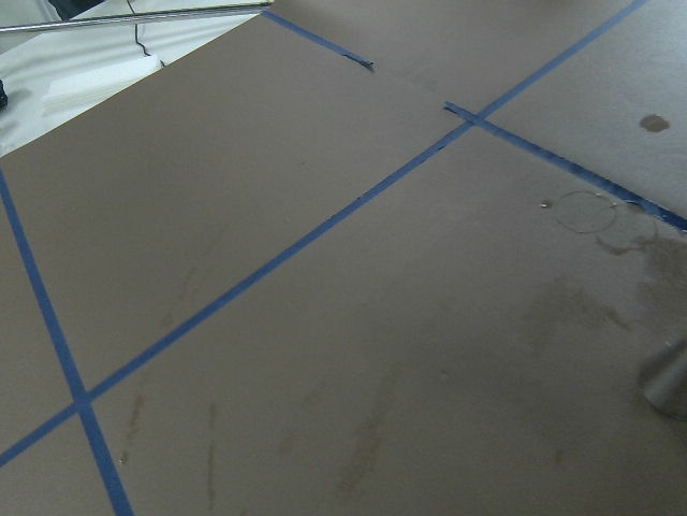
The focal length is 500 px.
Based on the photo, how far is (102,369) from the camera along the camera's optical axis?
0.380m

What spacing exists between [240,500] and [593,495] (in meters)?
0.196

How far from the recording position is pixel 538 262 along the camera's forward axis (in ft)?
1.152

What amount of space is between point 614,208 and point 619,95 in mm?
136

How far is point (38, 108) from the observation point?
2.960 feet

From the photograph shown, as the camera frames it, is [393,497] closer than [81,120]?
Yes

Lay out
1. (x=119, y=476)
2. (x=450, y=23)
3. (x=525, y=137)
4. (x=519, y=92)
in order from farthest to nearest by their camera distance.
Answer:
1. (x=450, y=23)
2. (x=519, y=92)
3. (x=525, y=137)
4. (x=119, y=476)

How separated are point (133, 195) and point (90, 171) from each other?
3.35 inches

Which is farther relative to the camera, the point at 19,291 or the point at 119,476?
the point at 19,291

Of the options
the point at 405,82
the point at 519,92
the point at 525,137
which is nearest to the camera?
the point at 525,137

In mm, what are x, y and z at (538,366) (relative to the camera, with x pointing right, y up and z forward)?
(119, -64, 306)

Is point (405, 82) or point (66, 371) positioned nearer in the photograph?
point (66, 371)

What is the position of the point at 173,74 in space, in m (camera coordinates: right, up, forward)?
(-0.221, 0.240, 0.645)

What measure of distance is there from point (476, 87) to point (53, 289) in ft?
1.437

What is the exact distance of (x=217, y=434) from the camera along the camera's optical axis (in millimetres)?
326

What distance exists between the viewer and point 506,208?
0.387 m

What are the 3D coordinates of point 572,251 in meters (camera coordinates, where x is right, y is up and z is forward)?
(0.160, 0.007, 0.350)

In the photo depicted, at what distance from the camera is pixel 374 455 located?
296 millimetres

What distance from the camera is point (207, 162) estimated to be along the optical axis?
0.511 metres

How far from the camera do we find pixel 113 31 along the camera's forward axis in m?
1.041

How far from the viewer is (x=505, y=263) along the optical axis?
1.170ft

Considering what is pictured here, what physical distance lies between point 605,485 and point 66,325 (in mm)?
406

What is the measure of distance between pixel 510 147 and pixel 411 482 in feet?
0.932
